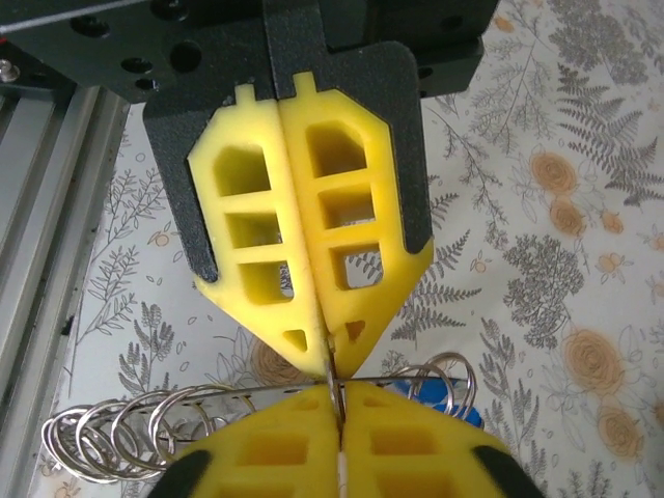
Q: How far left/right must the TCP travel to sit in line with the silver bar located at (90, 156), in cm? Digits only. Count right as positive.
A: -15.9
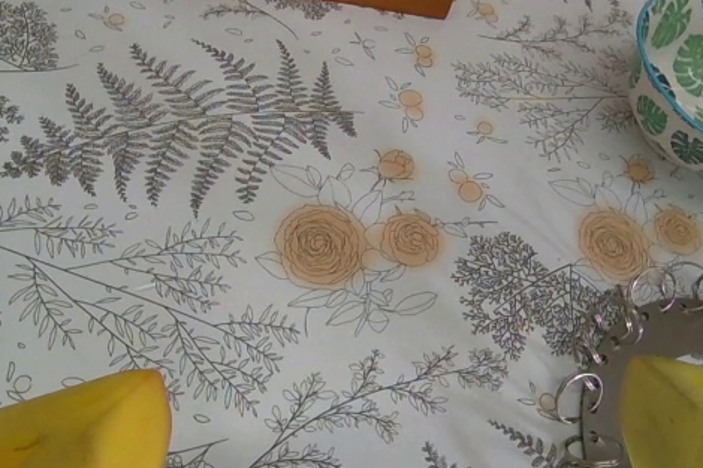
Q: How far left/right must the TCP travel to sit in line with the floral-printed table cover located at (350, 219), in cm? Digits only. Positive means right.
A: -1.7
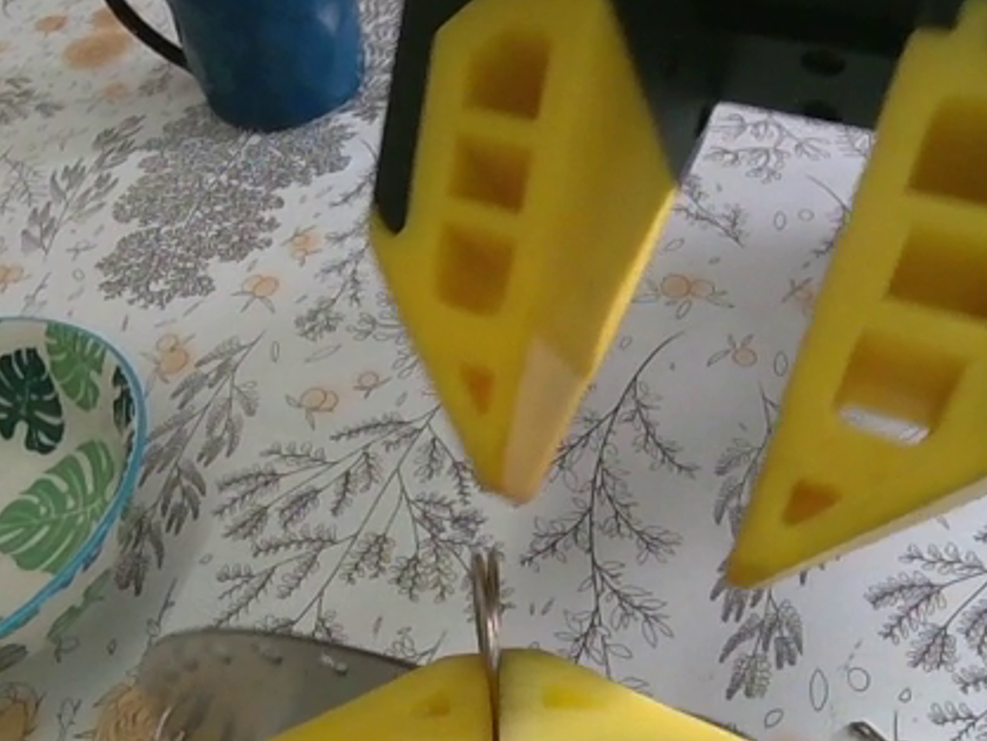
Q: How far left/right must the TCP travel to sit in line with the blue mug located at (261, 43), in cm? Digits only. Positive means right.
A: -10.1
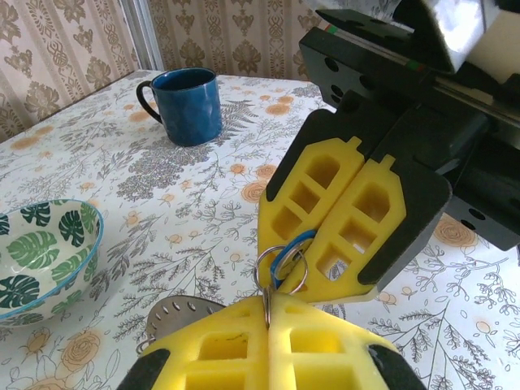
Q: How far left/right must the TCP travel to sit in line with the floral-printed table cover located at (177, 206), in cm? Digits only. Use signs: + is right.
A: -9.9
